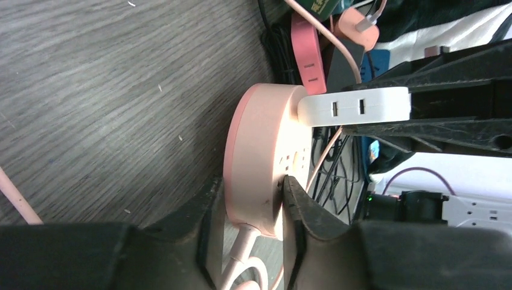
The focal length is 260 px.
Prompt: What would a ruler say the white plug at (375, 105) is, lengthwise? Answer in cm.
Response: 5.4

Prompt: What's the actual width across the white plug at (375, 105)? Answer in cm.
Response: 1.5

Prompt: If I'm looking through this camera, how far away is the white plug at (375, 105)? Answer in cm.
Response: 12.3

